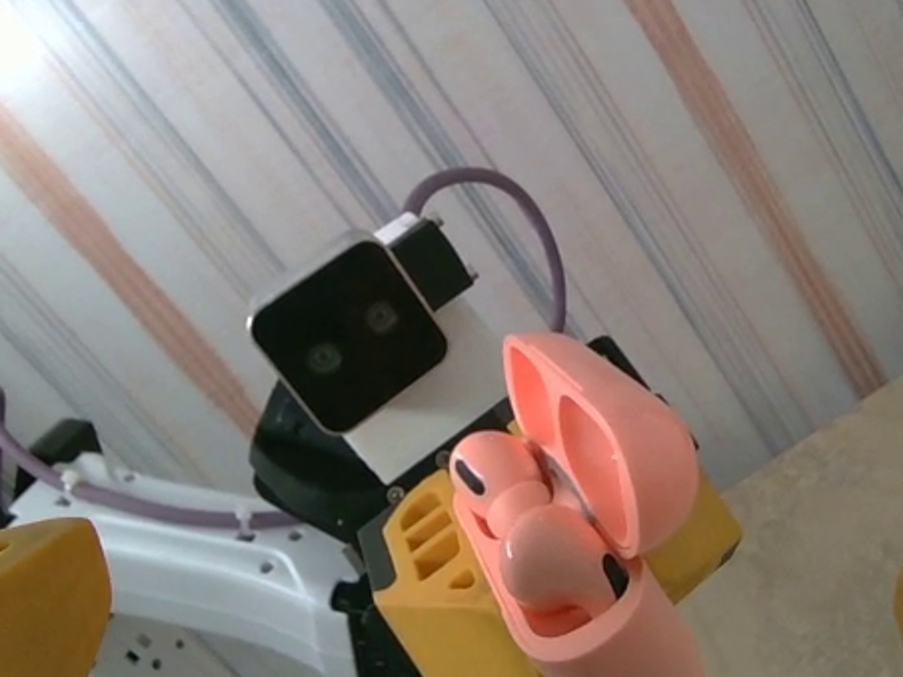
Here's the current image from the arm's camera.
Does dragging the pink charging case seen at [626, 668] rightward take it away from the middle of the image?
Yes.
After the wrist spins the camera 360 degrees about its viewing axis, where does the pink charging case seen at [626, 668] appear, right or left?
Right.
